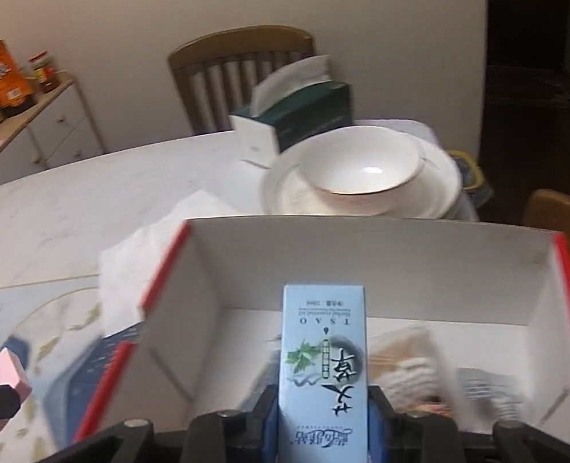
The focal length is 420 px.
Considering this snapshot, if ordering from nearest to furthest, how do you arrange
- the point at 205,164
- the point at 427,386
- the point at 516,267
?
the point at 427,386 < the point at 516,267 < the point at 205,164

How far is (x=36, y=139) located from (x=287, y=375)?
1242mm

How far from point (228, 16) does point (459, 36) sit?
66.8 centimetres

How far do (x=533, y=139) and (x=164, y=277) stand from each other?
210.8cm

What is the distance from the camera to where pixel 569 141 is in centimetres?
180.9

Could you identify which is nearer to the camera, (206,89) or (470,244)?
(470,244)

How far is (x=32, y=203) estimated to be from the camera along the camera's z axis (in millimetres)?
674

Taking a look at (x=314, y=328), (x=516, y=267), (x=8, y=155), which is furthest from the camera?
(x=8, y=155)

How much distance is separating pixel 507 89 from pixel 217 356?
2581 mm

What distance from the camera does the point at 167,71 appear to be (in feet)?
4.125

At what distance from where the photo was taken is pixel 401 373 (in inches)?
9.94

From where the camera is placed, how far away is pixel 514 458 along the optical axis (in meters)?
0.064

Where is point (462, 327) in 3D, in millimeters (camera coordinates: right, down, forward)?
(147, 77, 327)

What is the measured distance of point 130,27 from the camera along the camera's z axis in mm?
1157

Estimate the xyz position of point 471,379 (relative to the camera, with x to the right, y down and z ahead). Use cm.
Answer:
(12.8, 10.0, 26.1)

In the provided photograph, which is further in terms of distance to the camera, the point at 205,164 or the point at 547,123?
the point at 547,123

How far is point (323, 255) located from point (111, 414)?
0.616 feet

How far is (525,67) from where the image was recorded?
2.490 metres

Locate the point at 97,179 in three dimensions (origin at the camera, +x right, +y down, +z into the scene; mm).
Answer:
(-313, -95, 666)

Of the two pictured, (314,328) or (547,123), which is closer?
(314,328)

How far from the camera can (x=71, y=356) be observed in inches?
15.37

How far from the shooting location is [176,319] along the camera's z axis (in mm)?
309

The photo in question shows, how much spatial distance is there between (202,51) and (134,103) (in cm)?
31.9
